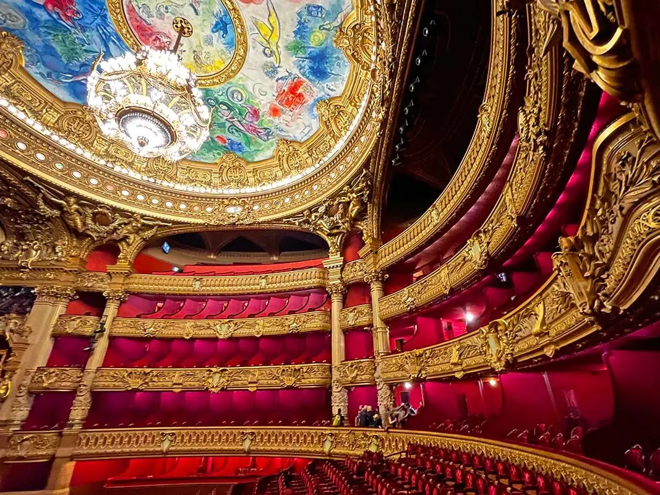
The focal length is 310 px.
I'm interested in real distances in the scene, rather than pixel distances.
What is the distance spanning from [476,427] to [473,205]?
3831 mm

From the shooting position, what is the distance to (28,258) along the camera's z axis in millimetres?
9730

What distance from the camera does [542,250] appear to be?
16.4 feet

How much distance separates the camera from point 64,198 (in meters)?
9.70

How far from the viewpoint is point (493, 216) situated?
5.03m

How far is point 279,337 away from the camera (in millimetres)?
9844

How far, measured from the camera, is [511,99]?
13.5 feet

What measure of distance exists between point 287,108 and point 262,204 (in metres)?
3.45

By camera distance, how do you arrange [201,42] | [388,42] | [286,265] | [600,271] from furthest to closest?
[286,265] > [201,42] > [388,42] > [600,271]

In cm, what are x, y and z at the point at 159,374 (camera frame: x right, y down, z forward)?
(-499, 368, 879)

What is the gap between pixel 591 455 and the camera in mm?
3124

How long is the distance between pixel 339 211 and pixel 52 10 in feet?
31.6

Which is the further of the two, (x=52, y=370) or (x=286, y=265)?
(x=286, y=265)

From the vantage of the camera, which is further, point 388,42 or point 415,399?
point 415,399

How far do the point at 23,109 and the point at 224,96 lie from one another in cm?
588

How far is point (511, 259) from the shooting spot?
5278 millimetres

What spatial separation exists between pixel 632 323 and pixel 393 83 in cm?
541

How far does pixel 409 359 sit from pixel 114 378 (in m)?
8.25

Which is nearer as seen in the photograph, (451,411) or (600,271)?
(600,271)

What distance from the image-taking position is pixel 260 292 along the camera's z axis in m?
10.6

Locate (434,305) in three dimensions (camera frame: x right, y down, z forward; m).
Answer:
(2.28, 1.28, 6.90)

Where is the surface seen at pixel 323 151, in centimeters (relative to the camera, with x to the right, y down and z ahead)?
(-24, -326, 1045)

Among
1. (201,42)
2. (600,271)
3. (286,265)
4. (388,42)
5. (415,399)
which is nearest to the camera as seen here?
(600,271)
